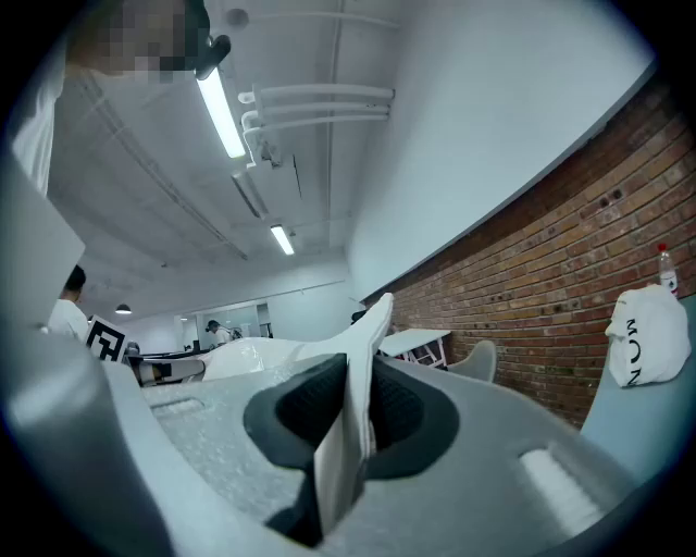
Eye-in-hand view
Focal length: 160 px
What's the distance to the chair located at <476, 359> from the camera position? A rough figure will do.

about 75cm

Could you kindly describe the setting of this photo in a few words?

Indoor room with ceiling lights

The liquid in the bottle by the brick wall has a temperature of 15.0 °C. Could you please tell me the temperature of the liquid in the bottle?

The liquid in the bottle is at 15.0 °C.

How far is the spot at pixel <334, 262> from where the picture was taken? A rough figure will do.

about 469cm

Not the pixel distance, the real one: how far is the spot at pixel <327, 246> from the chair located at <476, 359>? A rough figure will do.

about 435cm

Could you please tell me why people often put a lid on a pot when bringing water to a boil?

A lid keeps heat in, so the water boils faster.

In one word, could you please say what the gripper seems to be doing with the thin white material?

Grasping

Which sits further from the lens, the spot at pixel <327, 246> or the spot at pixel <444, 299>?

the spot at pixel <327, 246>

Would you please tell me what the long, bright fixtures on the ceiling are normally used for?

They are normally used to light up a room.

